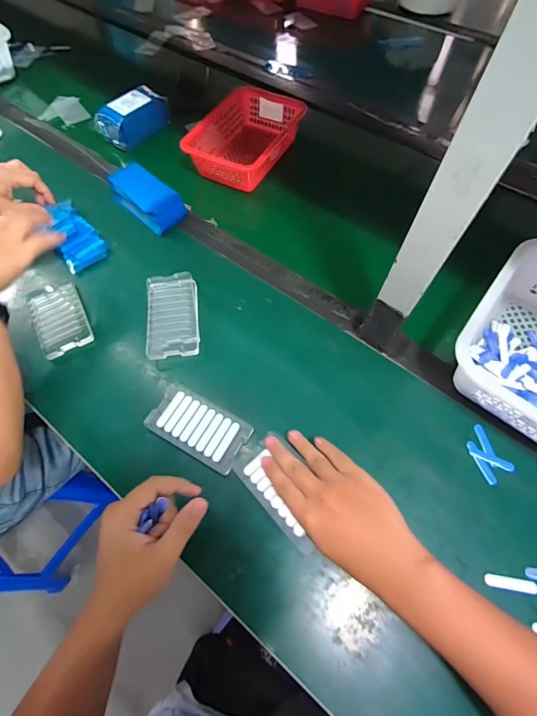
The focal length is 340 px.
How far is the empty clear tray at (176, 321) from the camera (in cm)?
48.0
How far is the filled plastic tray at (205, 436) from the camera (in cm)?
42.1
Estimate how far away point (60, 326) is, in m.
0.49
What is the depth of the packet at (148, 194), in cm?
57.4
